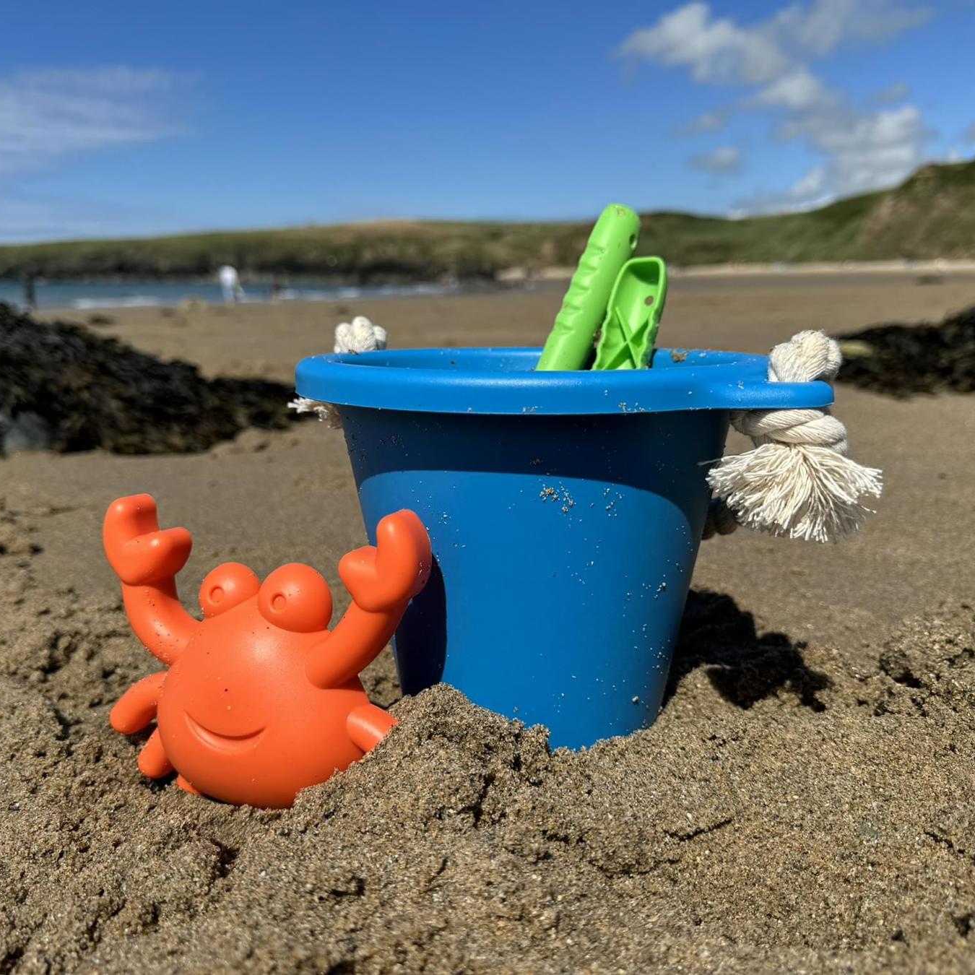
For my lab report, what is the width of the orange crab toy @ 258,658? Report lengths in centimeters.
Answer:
10.5 cm, roughly.
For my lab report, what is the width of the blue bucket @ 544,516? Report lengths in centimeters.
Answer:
18.4 cm, roughly.
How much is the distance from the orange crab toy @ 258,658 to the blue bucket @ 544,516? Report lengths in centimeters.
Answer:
roughly 11.8 cm
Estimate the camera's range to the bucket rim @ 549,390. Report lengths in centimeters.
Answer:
38.3 cm.
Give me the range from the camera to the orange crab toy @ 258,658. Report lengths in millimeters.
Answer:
About 423 mm.
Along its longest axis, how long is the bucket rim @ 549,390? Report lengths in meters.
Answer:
Roughly 0.184 m.
